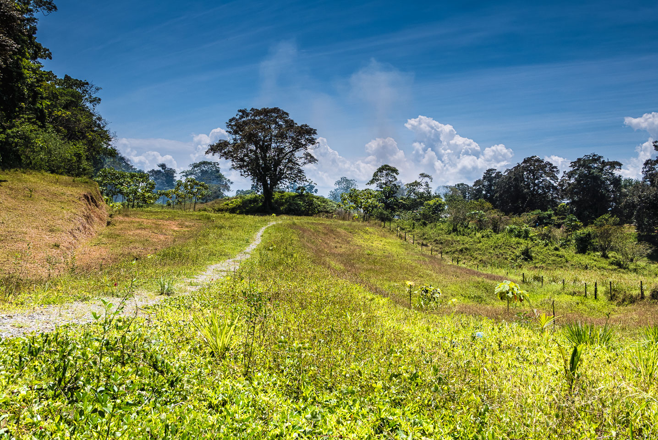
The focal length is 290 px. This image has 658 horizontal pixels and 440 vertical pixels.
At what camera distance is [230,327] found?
494 centimetres

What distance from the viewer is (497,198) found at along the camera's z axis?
5903cm

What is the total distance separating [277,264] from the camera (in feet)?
40.0

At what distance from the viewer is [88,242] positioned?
14180mm

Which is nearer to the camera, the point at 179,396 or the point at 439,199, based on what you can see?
the point at 179,396

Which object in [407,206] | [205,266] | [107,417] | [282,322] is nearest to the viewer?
[107,417]

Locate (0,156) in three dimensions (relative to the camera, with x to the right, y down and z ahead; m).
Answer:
(-18.44, -3.53, 16.09)

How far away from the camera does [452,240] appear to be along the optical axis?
33.9 m

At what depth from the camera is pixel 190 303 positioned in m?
6.78

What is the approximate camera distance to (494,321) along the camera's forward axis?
327 inches

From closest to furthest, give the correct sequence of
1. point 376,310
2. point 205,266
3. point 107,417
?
point 107,417
point 376,310
point 205,266

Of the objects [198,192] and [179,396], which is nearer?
[179,396]

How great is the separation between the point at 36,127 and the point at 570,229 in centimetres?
5311

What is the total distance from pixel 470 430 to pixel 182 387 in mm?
3375

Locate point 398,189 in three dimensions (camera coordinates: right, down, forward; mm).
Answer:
(13964, -6181, 57344)

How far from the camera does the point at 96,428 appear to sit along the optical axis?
249cm

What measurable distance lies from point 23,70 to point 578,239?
48.1 m

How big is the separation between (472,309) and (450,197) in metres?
38.9

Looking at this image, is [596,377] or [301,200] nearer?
[596,377]

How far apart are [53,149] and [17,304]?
21.0 metres

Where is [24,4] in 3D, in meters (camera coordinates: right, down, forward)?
(-20.06, -14.18, 18.88)

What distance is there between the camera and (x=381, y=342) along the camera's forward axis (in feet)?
17.1

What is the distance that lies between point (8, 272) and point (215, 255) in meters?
7.03
